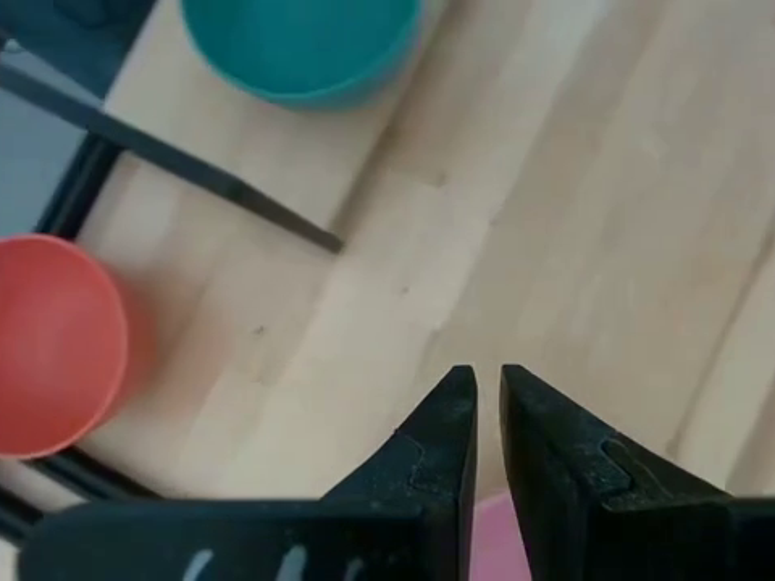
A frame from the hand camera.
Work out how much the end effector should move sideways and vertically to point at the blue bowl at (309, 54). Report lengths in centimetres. Left: 10.1 cm, up: 8.8 cm.
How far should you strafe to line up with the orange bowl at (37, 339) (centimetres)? Left: 33.0 cm.
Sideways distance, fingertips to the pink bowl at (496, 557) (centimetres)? Right: 2.7 cm.
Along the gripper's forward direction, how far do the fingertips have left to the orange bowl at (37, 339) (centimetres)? Approx. 27.1 cm.
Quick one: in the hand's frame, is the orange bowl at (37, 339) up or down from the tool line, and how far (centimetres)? Down: 11.5 cm.
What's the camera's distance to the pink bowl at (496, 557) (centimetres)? Approx. 38.1 cm.
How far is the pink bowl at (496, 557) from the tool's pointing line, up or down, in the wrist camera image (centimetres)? Down: 25.5 cm.
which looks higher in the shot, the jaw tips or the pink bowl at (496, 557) The jaw tips.
